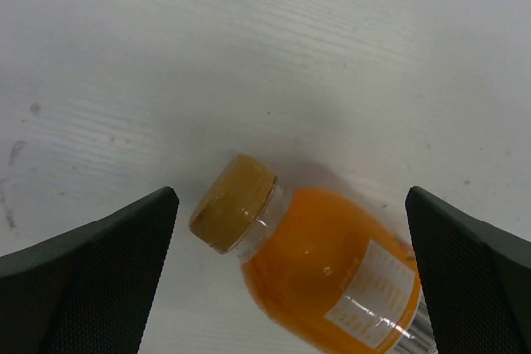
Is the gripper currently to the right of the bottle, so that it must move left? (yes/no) no
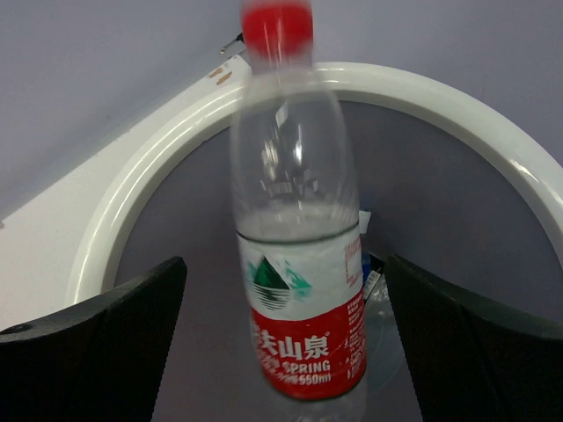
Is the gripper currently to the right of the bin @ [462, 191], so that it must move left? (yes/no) no
